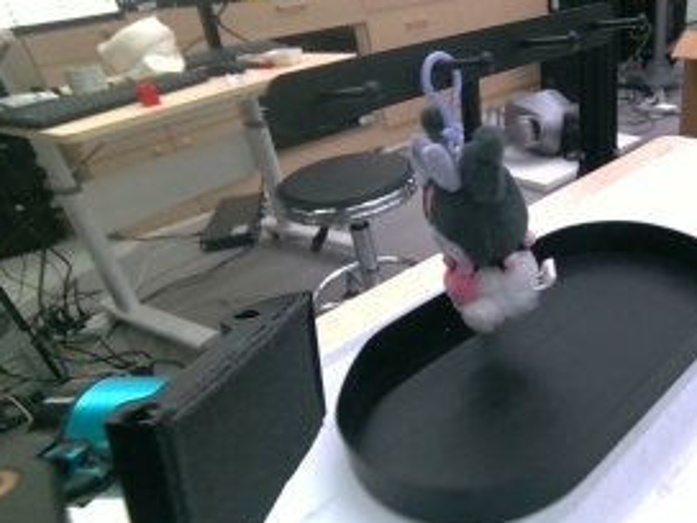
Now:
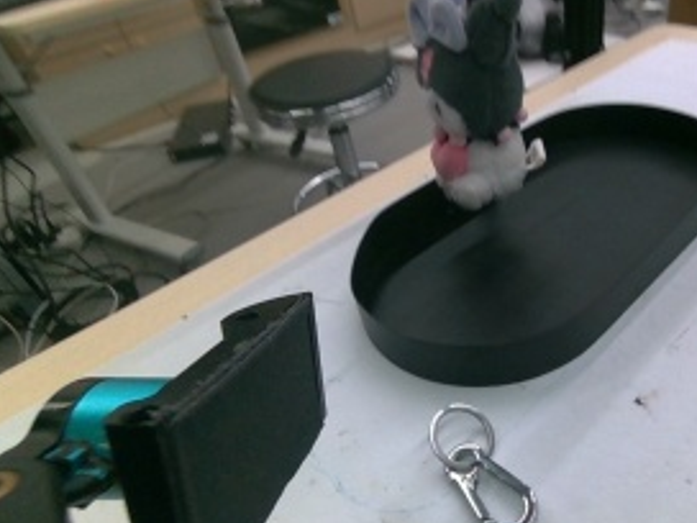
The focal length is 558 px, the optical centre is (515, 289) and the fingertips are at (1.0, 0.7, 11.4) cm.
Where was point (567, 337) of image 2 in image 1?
[554, 475]
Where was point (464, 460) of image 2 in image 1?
out of view
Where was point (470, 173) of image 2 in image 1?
[479, 299]
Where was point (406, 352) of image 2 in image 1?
[386, 489]
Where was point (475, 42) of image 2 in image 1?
[467, 184]
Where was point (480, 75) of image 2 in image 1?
[476, 211]
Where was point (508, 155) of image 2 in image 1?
[517, 278]
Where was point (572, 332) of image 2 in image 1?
[560, 469]
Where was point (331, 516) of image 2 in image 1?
out of view
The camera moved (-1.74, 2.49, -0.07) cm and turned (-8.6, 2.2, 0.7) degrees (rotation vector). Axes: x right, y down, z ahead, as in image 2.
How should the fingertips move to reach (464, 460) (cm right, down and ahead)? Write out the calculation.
Same point in image 1: out of view, so can't triangulate
Estimated depth ≈ 24.3 cm
Right of the camera = (x - centre x) × depth / focal length = (464 - 515) × 24.3 / 558 = -2.2 cm
Down from the camera = (y - centre y) × depth / focal length = (460 - 289) × 24.3 / 558 = 7.4 cm
From the fingertips = (right, down, depth) - fingertips = (-2.2, 7.4, 24.3) - (1.0, 0.7, 11.4) = (-3.2, 6.7, 12.9) cm
Between the fingers? no
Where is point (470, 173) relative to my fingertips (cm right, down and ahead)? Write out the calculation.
Same point in image 1: (479, 299)
Lens distortion: small
Corrected for the turn = (479, 299) rotated by (8.6, -2.2, -0.7) degrees = (457, 215)
Parallax in y = 215 - 173 = 42 px
Pixels from centre = 215 - 289 = -74 px
Depth = (focal length × move down - pixels from centre × move ahead) / parallax = (558 × 2.49 - (-74) × (-0.07)) / 42 = (1389.42 - 5.18) / 42 = 1384.24 / 42 = 33.0 cm
Right of the camera = (x - centre x) × depth / focal length = (470 - 515) × 33.0 / 558 = -2.7 cm
Down from the camera = (y - centre y) × depth / focal length = (173 - 289) × 33.0 / 558 = -6.9 cm
From the fingertips = (right, down, depth) - fingertips = (-2.7, -6.9, 33.0) - (1.0, 0.7, 11.4) = (-3.7, -7.6, 21.6) cm
Between the fingers? no
